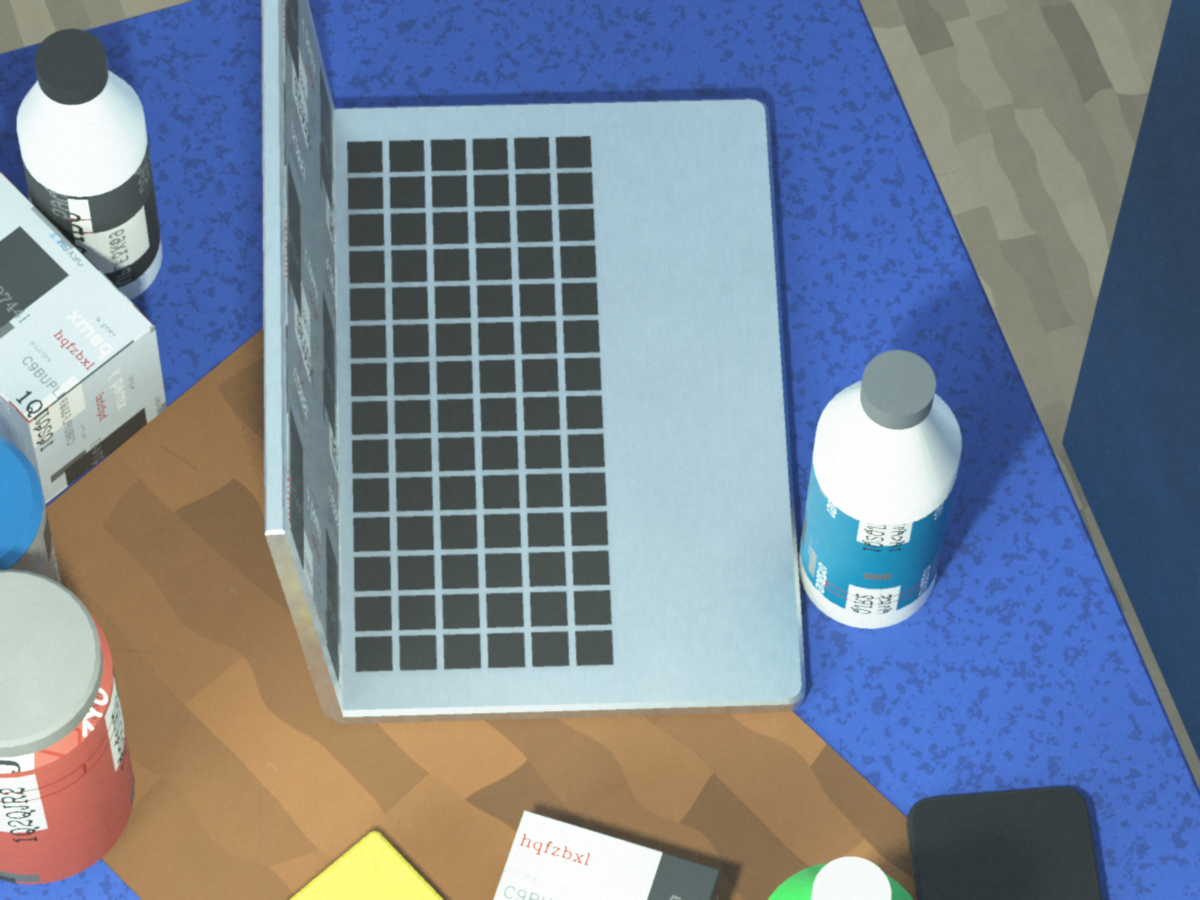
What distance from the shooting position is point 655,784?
6.388 ft

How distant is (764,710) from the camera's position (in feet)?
6.427

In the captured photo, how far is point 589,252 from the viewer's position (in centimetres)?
204.7

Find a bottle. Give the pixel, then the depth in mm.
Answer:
(91,159), 1936 mm

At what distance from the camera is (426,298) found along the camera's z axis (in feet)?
6.677

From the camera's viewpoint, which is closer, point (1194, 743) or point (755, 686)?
point (755, 686)

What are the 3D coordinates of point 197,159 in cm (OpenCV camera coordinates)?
(-18.4, -13.3, 208.2)

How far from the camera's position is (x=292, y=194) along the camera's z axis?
1.882 m

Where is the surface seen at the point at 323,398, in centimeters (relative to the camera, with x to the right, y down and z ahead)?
(-11.9, -2.2, 194.8)

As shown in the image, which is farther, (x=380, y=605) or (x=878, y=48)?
(x=878, y=48)

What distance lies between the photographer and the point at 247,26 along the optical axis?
2114 millimetres

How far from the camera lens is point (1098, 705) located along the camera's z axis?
1970mm

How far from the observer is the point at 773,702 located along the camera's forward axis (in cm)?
195.3

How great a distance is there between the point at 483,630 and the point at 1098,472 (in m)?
0.992

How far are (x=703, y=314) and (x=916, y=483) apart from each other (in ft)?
0.657

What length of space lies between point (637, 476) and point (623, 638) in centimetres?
7.8

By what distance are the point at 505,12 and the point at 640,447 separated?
0.241 meters
